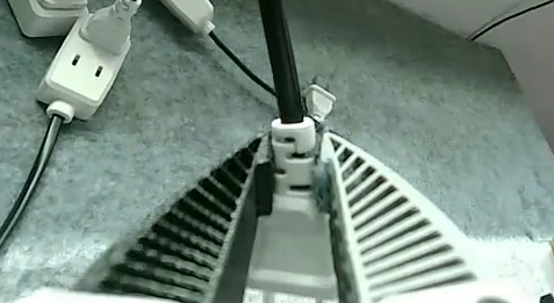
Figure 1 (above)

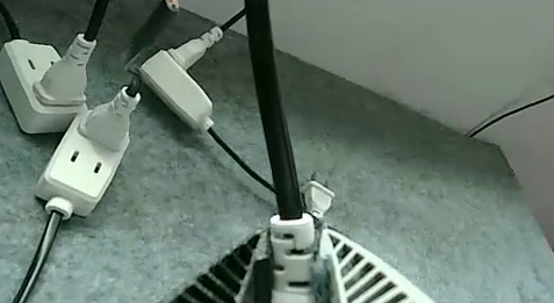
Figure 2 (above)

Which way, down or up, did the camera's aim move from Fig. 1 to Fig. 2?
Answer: up
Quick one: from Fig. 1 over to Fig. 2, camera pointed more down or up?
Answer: up
